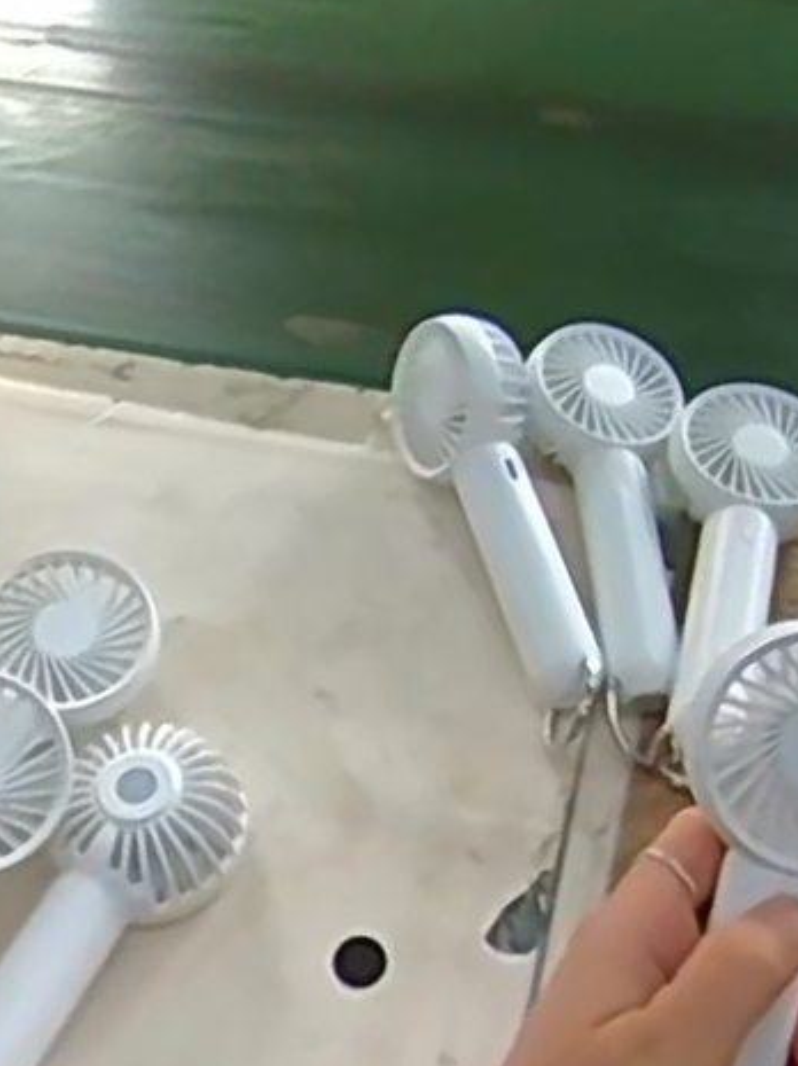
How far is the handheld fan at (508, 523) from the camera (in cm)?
52.0
